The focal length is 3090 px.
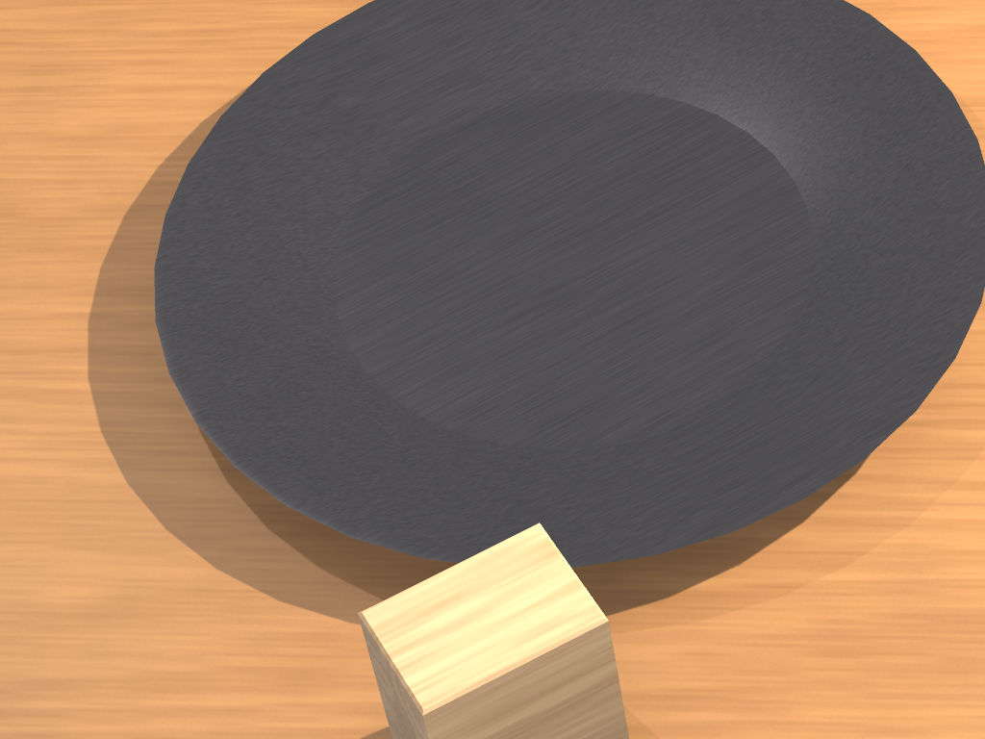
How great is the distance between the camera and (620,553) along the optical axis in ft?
2.884

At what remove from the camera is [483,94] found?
102.5cm

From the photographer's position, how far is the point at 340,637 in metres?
0.895

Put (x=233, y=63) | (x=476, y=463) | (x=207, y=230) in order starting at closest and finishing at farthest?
(x=476, y=463)
(x=207, y=230)
(x=233, y=63)

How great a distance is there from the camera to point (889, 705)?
85.5 centimetres

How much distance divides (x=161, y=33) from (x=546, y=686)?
351mm

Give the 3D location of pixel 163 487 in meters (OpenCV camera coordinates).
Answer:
(-0.100, 0.036, 0.940)

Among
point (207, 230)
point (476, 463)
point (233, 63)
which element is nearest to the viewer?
point (476, 463)

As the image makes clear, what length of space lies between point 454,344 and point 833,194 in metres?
0.129

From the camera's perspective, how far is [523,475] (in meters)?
0.914

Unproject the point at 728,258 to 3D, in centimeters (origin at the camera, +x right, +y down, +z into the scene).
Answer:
(7.4, -3.5, 96.6)

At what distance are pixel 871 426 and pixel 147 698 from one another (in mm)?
224

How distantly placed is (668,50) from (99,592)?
0.267 meters

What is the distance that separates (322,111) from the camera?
3.348 ft

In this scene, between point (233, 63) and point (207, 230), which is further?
point (233, 63)

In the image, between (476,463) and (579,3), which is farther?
(579,3)

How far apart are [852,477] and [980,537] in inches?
1.70

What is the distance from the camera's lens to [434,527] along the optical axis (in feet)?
2.942

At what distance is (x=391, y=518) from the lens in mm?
901

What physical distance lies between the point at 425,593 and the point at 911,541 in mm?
154

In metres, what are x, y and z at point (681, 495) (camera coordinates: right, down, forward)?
(0.055, 0.036, 0.895)

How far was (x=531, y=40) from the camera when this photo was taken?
40.66 inches
